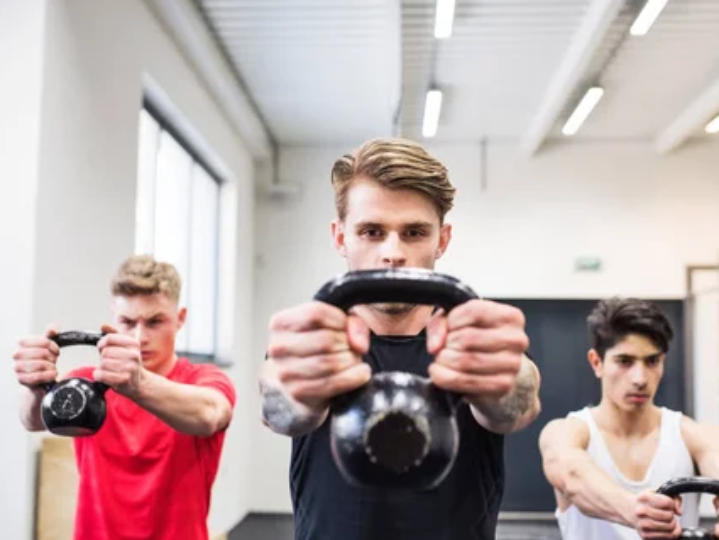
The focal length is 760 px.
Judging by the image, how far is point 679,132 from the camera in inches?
283

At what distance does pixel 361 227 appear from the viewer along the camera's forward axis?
1.17 metres

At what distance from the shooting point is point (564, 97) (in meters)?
6.30

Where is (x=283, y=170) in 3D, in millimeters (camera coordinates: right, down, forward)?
(-805, -1057, 8142)

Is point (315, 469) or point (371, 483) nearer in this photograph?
point (371, 483)

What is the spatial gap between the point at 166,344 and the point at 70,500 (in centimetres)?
120

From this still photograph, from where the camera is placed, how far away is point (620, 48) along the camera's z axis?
572 cm

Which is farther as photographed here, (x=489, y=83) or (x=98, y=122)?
(x=489, y=83)

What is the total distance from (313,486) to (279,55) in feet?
17.2

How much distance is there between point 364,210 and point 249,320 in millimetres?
6721

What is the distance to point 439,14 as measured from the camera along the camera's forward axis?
4.72 m

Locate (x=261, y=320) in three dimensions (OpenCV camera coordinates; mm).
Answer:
(-1010, 525, 7885)

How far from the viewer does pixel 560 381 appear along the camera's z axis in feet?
24.4

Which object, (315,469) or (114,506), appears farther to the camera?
(114,506)

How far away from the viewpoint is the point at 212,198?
6.94 meters

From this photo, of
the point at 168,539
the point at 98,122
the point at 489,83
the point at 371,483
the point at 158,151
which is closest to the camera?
the point at 371,483

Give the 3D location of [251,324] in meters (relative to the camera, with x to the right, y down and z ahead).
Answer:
(-1.11, 0.56, 7.85)

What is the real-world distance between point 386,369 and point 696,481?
0.80m

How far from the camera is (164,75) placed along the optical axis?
5.03 metres

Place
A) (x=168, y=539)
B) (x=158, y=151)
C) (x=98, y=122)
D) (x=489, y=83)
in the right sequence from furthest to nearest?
(x=489, y=83) > (x=158, y=151) > (x=98, y=122) > (x=168, y=539)

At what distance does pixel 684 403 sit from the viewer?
7265mm

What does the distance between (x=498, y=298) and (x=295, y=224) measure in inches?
88.6

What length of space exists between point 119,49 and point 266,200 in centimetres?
394
